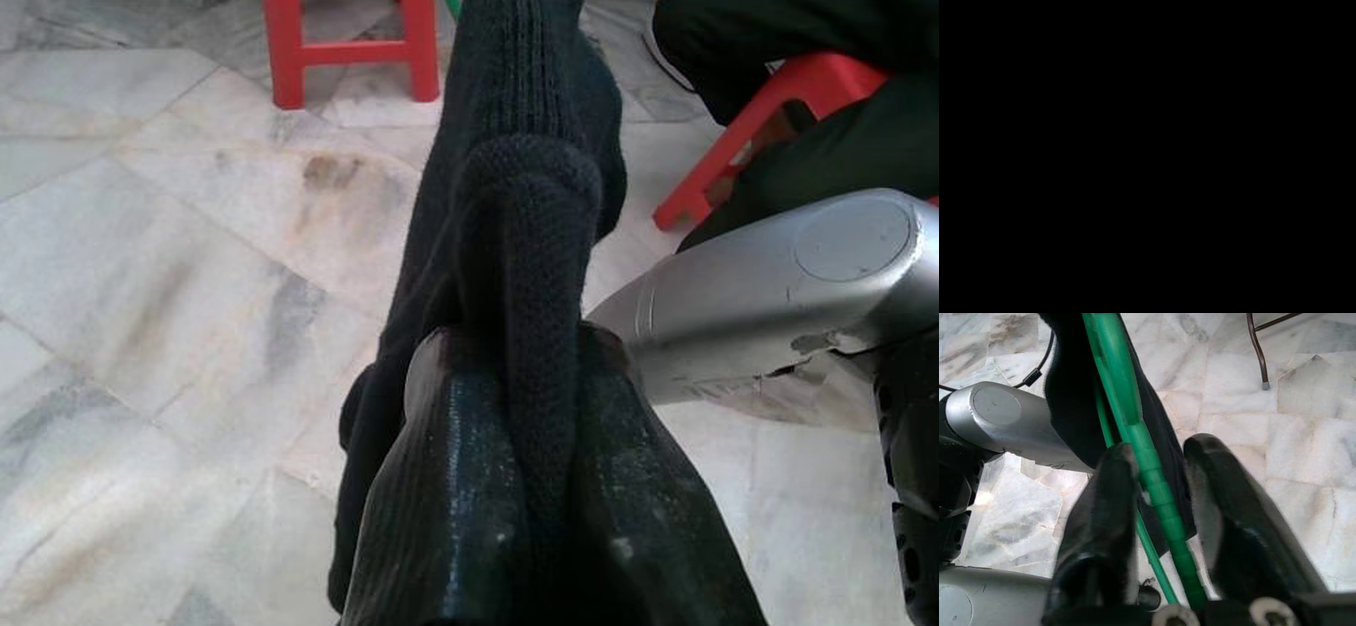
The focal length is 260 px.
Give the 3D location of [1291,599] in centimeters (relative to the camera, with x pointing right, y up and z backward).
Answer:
(3.6, -3.4, -6.6)

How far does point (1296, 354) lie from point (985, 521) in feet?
4.649

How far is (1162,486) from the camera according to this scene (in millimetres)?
84

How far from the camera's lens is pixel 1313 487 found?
849 mm

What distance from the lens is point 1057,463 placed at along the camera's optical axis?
0.356 m

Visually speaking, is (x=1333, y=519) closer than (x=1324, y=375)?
Yes

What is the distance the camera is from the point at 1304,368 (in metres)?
1.049

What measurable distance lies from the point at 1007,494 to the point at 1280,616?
1.154m

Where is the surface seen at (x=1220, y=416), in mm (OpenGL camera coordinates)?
(279, 191, -1027)

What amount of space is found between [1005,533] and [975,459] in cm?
80.2

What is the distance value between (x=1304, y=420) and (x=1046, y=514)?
1.005 metres

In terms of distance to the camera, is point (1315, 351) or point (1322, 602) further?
point (1315, 351)

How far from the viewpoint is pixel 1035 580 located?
11.95 inches

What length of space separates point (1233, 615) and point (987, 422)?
0.292m

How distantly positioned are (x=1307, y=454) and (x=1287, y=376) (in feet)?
1.143

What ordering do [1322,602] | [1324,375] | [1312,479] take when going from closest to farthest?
[1322,602] → [1312,479] → [1324,375]

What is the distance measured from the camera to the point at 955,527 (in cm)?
27.4

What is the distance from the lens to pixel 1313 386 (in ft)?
3.297

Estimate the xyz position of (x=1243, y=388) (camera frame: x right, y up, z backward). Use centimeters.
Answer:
(38.4, 31.2, -106.5)

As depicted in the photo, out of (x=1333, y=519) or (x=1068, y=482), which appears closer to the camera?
(x=1333, y=519)

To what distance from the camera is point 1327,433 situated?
91.7cm

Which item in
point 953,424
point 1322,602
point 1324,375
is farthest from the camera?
point 1324,375

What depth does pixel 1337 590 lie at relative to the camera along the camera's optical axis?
70.3 cm
